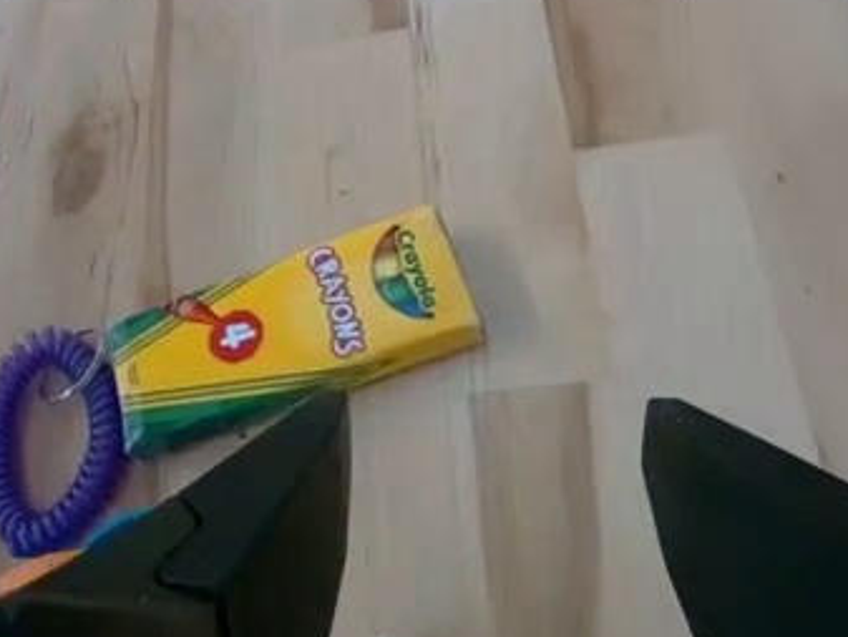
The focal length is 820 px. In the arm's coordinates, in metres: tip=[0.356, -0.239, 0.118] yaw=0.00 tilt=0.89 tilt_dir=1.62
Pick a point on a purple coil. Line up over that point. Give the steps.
Purple coil: pixel (39, 532)
Spot straight below the gripper: (489, 593)
Gap right in the image ≈ -0.113 m
Gap up in the image ≈ 0.015 m
Image right, in the arm's axes = (cos(yaw), sin(yaw)) = (cos(0.00), sin(0.00)) = (1.000, 0.000)
Image up, in the arm's axes = (-sin(yaw), cos(yaw)) = (0.000, 1.000)
Move = gap right × image right + gap up × image up = -0.113 × (1.000, 0.000) + 0.015 × (0.000, 1.000) = (-0.113, 0.015) m
Goal = tip + move = (0.356, -0.239) + (-0.113, 0.015) = (0.243, -0.224) m
Length of the move = √((-0.113)² + 0.015²) = 0.114 m
Already lined up (within 0.02 m)? 0.114 ≥ 0.02, so no
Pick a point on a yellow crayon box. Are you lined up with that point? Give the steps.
Yellow crayon box: pixel (351, 310)
Spot straight below the gripper: (489, 593)
Gap right in the image ≈ -0.033 m
Gap up in the image ≈ 0.068 m
Image right, in the arm's axes = (cos(yaw), sin(yaw)) = (cos(0.00), sin(0.00)) = (1.000, 0.000)
Image up, in the arm's axes = (-sin(yaw), cos(yaw)) = (0.000, 1.000)
Move = gap right × image right + gap up × image up = -0.033 × (1.000, 0.000) + 0.068 × (0.000, 1.000) = (-0.033, 0.068) m
Goal = tip + move = (0.356, -0.239) + (-0.033, 0.068) = (0.323, -0.171) m
Length of the move = √((-0.033)² + 0.068²) = 0.076 m
Lined up (within 0.02 m)? 0.076 ≥ 0.02, so no
